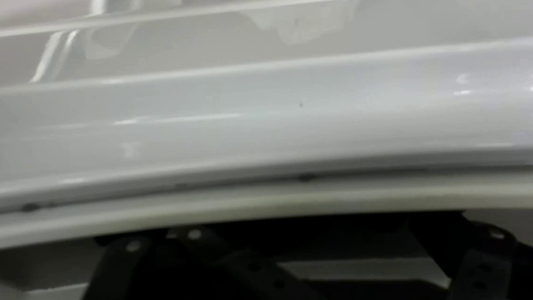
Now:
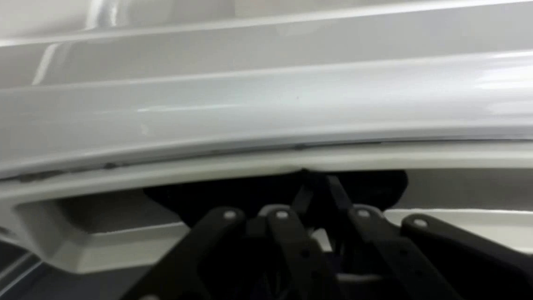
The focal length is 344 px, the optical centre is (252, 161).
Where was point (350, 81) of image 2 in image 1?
[380, 78]
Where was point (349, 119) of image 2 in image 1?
[381, 135]
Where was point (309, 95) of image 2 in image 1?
[319, 100]
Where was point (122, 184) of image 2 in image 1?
[46, 234]
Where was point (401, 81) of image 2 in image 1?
[459, 77]
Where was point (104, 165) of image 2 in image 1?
[22, 207]
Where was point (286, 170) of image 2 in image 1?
[286, 211]
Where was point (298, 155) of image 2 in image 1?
[304, 189]
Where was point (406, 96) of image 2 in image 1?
[468, 100]
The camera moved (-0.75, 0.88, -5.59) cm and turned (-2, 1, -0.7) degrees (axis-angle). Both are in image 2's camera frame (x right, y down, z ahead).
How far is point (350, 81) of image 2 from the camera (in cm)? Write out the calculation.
Same point in image 1: (380, 78)
Lens distortion: small
Corrected for the turn = (380, 78) rotated by (2, -1, 0.7) degrees = (375, 67)
Shift in x = 375 − 350 = 25 px
Pixels from centre = 375 − 252 = 123 px
Depth = (focal length × move right − pixels from centre × move ahead) / shift = (344 × (-0.75) − 123 × (-5.59)) / 25 = (-258 − (-687.57)) / 25 = 429.57 / 25 = 17.2 cm
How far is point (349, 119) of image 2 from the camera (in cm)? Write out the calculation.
Same point in image 1: (381, 135)
Lens distortion: small
Corrected for the turn = (381, 135) rotated by (2, -1, 0.7) degrees = (375, 125)
Shift in x = 375 − 349 = 26 px
Pixels from centre = 375 − 252 = 123 px
Depth = (focal length × move right − pixels from centre × move ahead) / shift = (344 × (-0.75) − 123 × (-5.59)) / 26 = (-258 − (-687.57)) / 26 = 429.57 / 26 = 16.5 cm
